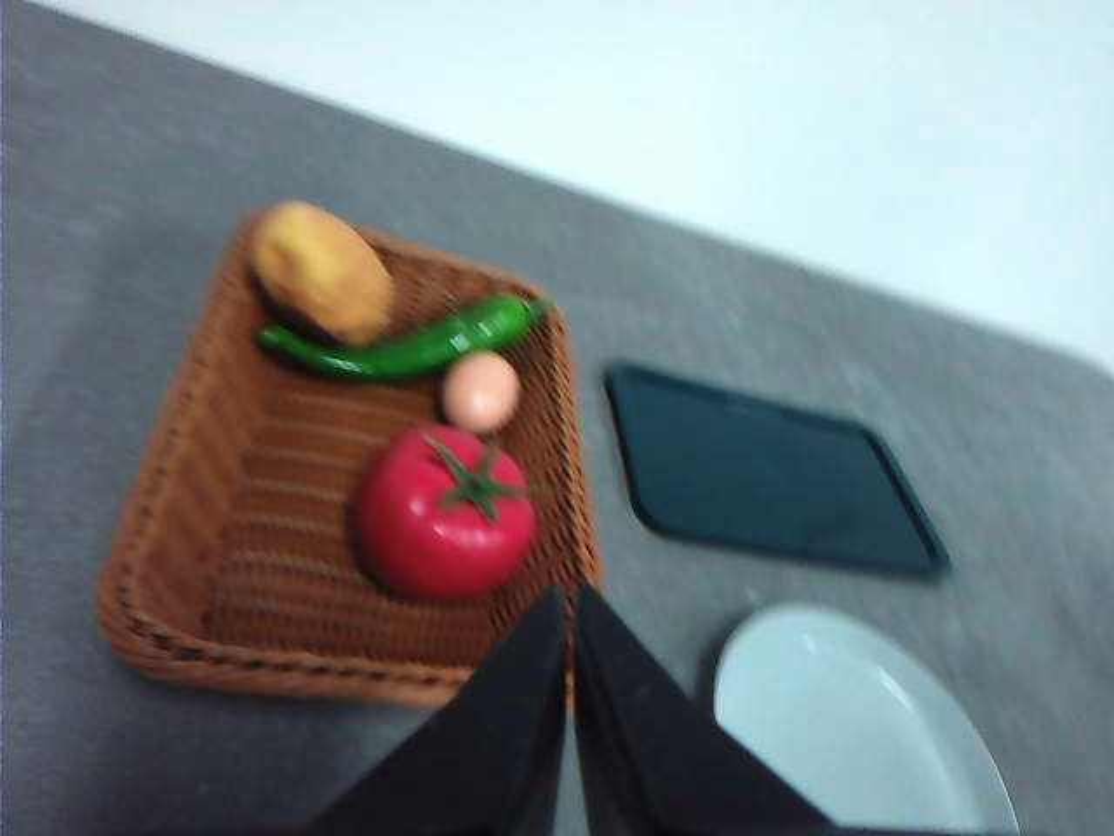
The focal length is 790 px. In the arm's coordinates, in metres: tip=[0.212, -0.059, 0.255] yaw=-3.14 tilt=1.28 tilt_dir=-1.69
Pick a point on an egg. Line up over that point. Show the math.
Egg: pixel (479, 392)
Going straight down, the gripper lands: below the image
Offset right in the image ≈ 0.013 m
Offset up in the image ≈ 0.279 m
Image right, in the arm's axes = (cos(yaw), sin(yaw)) = (cos(-3.14), sin(-3.14)) = (-1.000, -0.002)
Image up, in the arm's axes = (-sin(yaw), cos(yaw)) = (0.002, -1.000)
Move = offset right * image right + offset up * image up = 0.013 * (-1.000, -0.002) + 0.279 * (0.002, -1.000) = (-0.012, -0.279) m
New position = tip + move = (0.212, -0.059) + (-0.012, -0.279) = (0.200, -0.338) m
Length of the move = sqrt((-0.012)^2 + (-0.279)^2) = 0.279 m
Lined up to begin with (within 0.02 m)? 0.279 >= 0.02, so no
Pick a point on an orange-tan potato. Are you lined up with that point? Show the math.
Orange-tan potato: pixel (322, 269)
Going straight down, the gripper lands: below the image
Offset right in the image ≈ -0.084 m
Offset up in the image ≈ 0.281 m
Image right, in the arm's axes = (cos(yaw), sin(yaw)) = (cos(-3.14), sin(-3.14)) = (-1.000, -0.002)
Image up, in the arm's axes = (-sin(yaw), cos(yaw)) = (0.002, -1.000)
Move = offset right * image right + offset up * image up = -0.084 * (-1.000, -0.002) + 0.281 * (0.002, -1.000) = (0.085, -0.281) m
New position = tip + move = (0.212, -0.059) + (0.085, -0.281) = (0.297, -0.340) m
Length of the move = sqrt(0.085^2 + (-0.281)^2) = 0.294 m
Lined up (within 0.02 m)? 0.294 >= 0.02, so no
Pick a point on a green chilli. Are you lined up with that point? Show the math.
Green chilli: pixel (409, 345)
Going straight down, the gripper lands: below the image
Offset right in the image ≈ -0.031 m
Offset up in the image ≈ 0.309 m
Image right, in the arm's axes = (cos(yaw), sin(yaw)) = (cos(-3.14), sin(-3.14)) = (-1.000, -0.002)
Image up, in the arm's axes = (-sin(yaw), cos(yaw)) = (0.002, -1.000)
Move = offset right * image right + offset up * image up = -0.031 * (-1.000, -0.002) + 0.309 * (0.002, -1.000) = (0.032, -0.309) m
New position = tip + move = (0.212, -0.059) + (0.032, -0.309) = (0.244, -0.368) m
Length of the move = sqrt(0.032^2 + (-0.309)^2) = 0.311 m
Lined up (within 0.02 m)? 0.311 >= 0.02, so no
